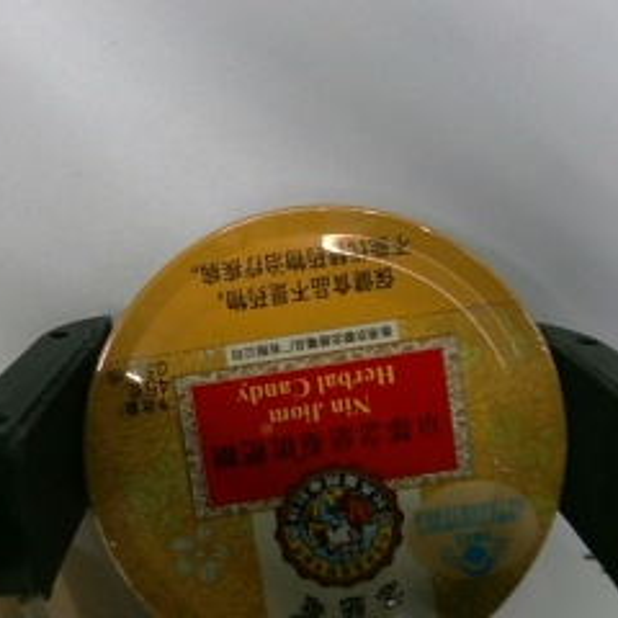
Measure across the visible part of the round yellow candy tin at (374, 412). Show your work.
True size: about 6.4 cm
Edges: (88, 412), (562, 412)
Apparent size = 562 - 88 = 474 px
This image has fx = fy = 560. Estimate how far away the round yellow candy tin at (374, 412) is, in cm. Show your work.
Depth = focal length * true size / apparent size = 560 * 6.4 / 474 = 7.6 cm
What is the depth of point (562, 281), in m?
0.105
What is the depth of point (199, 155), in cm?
10.3
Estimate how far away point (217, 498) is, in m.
0.075
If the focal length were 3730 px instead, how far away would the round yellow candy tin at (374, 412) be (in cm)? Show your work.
Depth = focal length * true size / apparent size = 3730 * 6.4 / 474 = 50.4 cm
